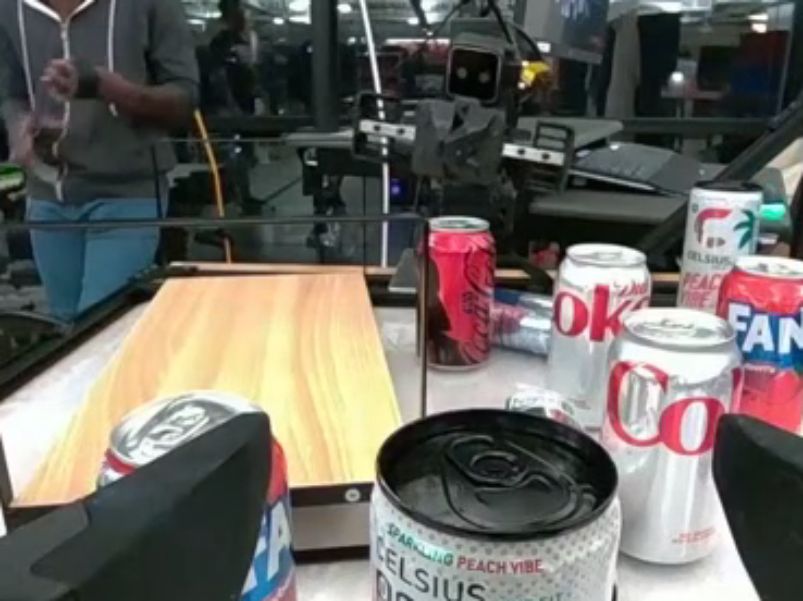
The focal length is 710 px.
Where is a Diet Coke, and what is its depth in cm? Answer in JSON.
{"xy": [671, 384], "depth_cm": 32.1}
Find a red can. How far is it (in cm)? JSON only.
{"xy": [773, 301], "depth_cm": 43.5}
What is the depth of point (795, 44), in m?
3.287
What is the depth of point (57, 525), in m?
0.069
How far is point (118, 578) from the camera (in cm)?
6.4
